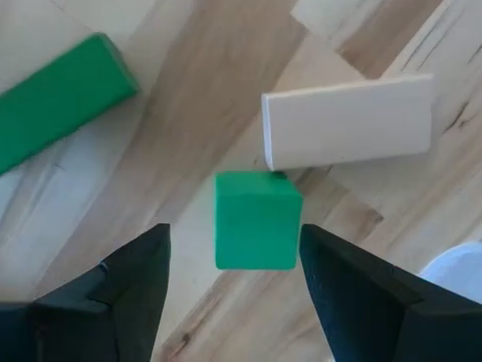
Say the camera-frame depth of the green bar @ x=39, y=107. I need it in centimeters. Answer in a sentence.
The green bar @ x=39, y=107 has a depth from the camera of 11.9cm.
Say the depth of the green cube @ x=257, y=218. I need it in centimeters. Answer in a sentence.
The green cube @ x=257, y=218 has a depth from the camera of 11.5cm.
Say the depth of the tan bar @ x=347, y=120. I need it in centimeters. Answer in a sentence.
The tan bar @ x=347, y=120 has a depth from the camera of 12.5cm.
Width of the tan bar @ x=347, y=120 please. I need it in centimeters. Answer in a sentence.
The tan bar @ x=347, y=120 measures 3.0cm across.
